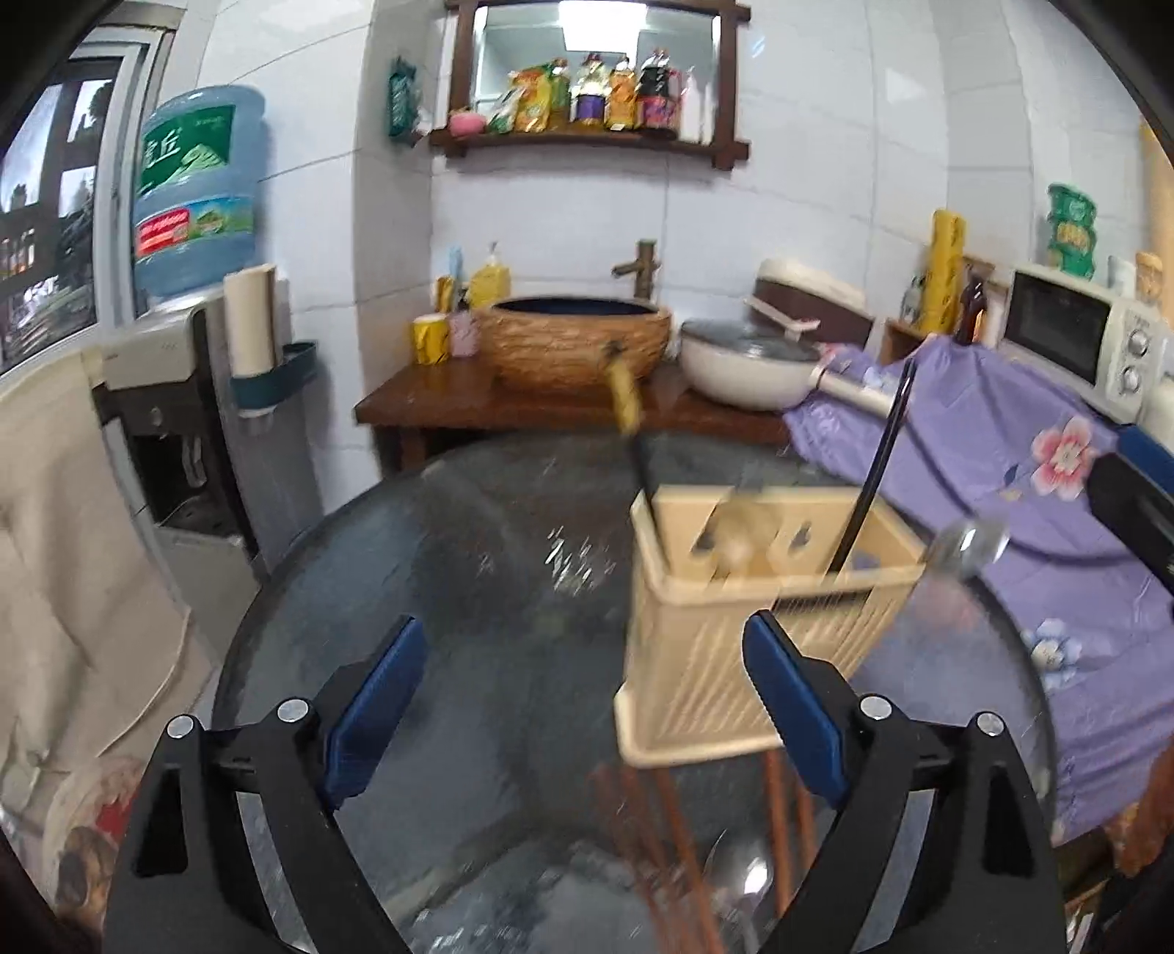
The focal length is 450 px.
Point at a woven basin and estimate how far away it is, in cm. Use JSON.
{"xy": [540, 343], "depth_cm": 72.1}
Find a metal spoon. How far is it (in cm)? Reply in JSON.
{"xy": [739, 862], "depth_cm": 17.9}
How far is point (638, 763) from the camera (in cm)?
23.9
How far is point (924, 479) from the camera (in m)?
0.632
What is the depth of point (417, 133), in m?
0.649
